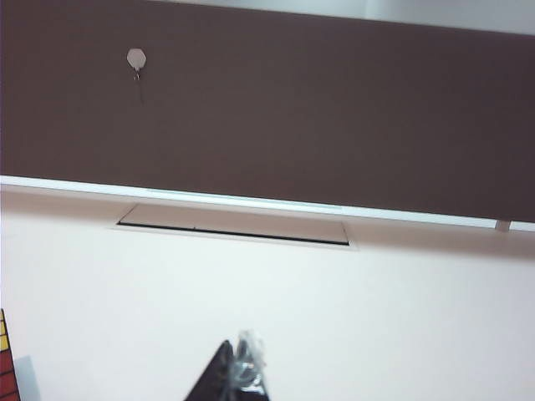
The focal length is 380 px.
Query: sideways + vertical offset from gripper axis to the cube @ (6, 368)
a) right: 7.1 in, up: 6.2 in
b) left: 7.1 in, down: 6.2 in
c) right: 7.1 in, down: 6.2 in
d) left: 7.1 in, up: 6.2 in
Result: b
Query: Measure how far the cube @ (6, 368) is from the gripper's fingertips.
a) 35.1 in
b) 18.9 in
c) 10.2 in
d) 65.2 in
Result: c
